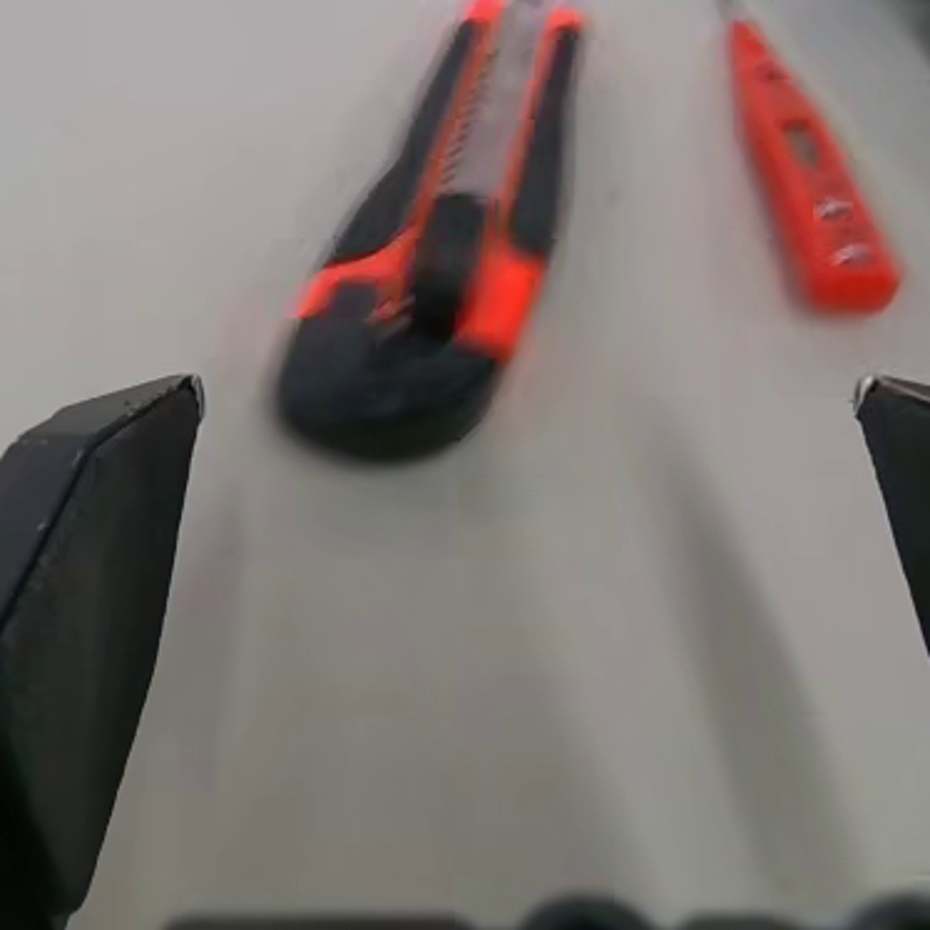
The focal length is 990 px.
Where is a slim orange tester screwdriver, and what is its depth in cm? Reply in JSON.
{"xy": [839, 257], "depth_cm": 17.8}
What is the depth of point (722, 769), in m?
0.128
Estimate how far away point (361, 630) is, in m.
0.136
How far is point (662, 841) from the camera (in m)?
0.122
